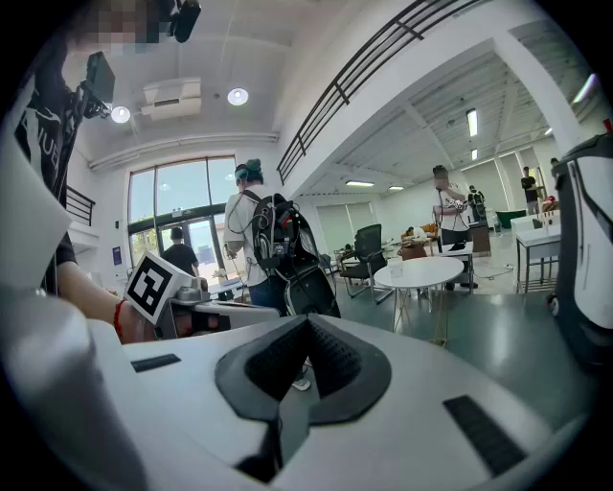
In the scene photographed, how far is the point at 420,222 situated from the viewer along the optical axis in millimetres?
5038

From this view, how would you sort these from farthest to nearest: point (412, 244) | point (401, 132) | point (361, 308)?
point (401, 132)
point (361, 308)
point (412, 244)

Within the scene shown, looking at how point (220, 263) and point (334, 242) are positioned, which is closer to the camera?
point (220, 263)

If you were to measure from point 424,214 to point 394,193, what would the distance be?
5.599 ft

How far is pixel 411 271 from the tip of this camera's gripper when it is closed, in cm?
83.7

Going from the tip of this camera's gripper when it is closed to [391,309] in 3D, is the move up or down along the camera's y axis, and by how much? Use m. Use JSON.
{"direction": "down", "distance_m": 0.714}

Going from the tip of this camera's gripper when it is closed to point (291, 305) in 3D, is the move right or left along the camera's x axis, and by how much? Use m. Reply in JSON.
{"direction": "left", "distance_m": 0.071}

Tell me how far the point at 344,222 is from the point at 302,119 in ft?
12.673

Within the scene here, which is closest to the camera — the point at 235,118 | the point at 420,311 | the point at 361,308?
the point at 420,311

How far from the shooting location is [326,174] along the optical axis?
3.549 m

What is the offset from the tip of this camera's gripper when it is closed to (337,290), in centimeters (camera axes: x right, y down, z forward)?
(56.5, 84.2, 254.8)

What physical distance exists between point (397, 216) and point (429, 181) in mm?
2033

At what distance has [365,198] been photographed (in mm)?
6292

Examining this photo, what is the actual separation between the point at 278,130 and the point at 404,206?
230.21 inches

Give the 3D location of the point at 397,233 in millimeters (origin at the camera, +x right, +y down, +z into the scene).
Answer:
(4062, -444, 6016)

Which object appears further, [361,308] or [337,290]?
[337,290]

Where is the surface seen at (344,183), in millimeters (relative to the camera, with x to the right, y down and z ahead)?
(1201, -1991, 4554)

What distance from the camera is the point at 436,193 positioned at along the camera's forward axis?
1536mm

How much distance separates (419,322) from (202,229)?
4.874 m

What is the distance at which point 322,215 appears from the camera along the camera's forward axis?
16.988ft

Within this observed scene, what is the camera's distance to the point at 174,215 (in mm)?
3102

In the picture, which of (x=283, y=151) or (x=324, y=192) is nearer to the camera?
(x=283, y=151)

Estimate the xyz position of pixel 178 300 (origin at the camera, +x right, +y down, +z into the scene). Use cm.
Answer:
(-14.3, 6.3, 12.1)

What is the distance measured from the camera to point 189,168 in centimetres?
341.9

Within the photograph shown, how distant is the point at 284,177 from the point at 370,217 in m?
4.309

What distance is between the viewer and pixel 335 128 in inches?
80.93

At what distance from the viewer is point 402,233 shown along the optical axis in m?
5.789
